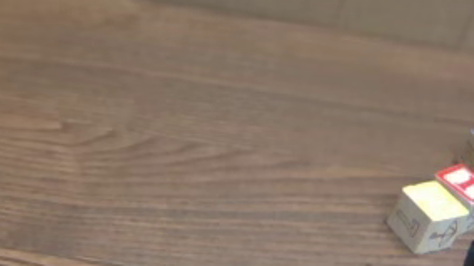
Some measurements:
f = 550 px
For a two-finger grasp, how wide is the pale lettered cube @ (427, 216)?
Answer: 43 mm.
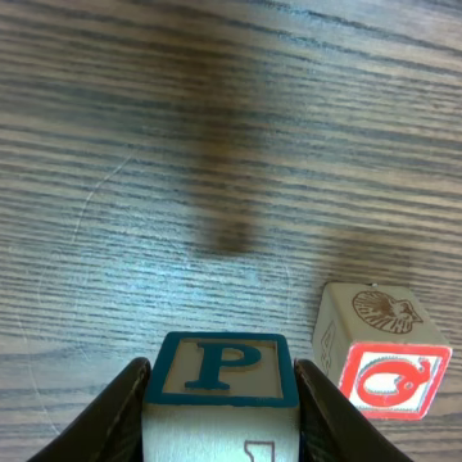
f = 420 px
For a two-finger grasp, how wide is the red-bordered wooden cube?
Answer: 41 mm.
